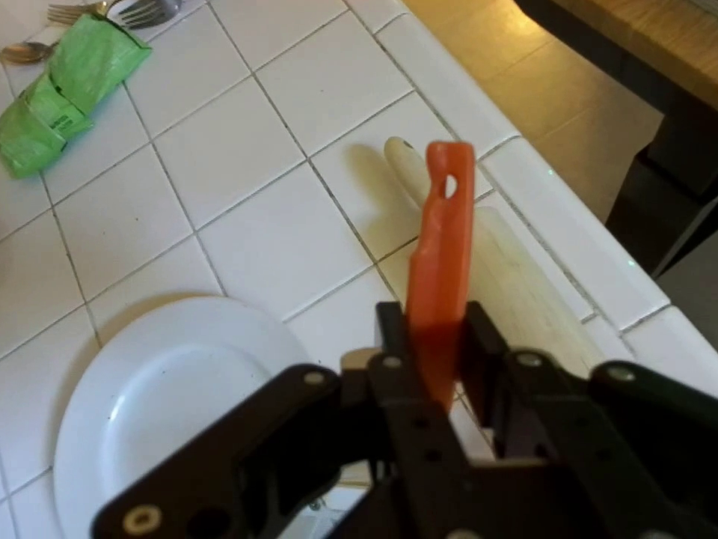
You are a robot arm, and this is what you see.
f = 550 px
Not the pixel distance, the real one: how far is the orange-handled spatula at pixel (x=440, y=278) from the spot at pixel (x=716, y=365)? A rough figure will do. Answer: 10 in
From the camera, how far is the spot at pixel (x=687, y=78)? A rough figure will do. Answer: 21 in
How far is the spot at pixel (x=716, y=365) beyond the orange-handled spatula at pixel (x=440, y=278) as seen from the camera? A rough figure will do. Answer: 7 in
Depth-wise, the spot at pixel (x=202, y=49) or the spot at pixel (x=593, y=230): which comes first? Answer: the spot at pixel (x=593, y=230)
